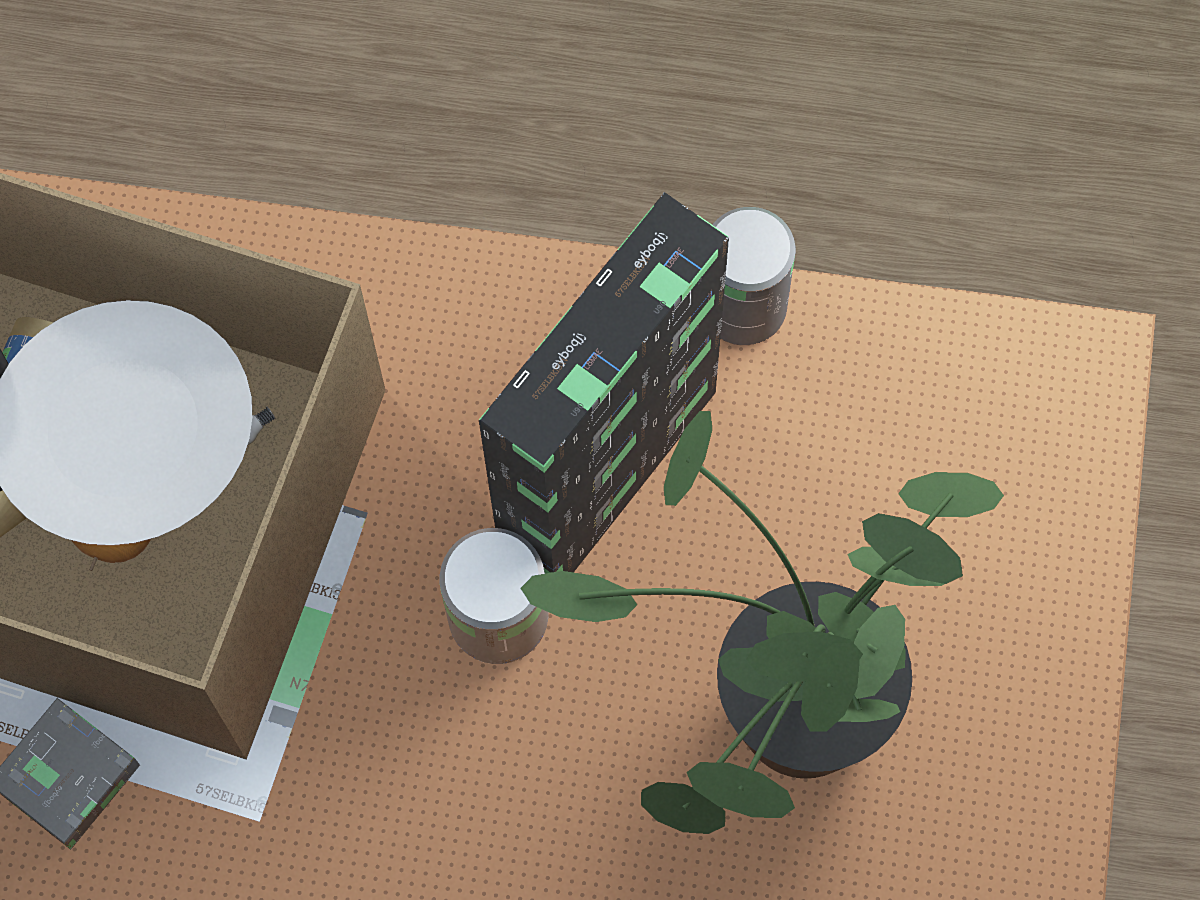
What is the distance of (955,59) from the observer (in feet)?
10.50

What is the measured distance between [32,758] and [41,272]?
0.37 meters

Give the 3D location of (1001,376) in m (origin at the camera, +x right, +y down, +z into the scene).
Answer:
(0.304, -0.056, 2.198)

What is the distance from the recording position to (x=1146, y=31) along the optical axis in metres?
3.21

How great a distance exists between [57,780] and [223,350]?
334 mm

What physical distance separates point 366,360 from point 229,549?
187mm

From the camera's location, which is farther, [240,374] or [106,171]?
[106,171]

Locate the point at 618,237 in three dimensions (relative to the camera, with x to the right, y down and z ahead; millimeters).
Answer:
(20, -230, 3137)

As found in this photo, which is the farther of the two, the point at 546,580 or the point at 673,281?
the point at 673,281

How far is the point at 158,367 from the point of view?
2.05 m

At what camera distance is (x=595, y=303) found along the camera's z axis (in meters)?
1.89

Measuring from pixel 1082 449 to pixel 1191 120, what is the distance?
1095 mm

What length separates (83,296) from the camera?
221.2 cm

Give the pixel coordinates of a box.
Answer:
(64, 773)

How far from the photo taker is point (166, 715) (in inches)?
80.51

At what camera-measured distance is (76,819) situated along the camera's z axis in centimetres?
207.2

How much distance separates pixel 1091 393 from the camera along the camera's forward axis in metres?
2.19
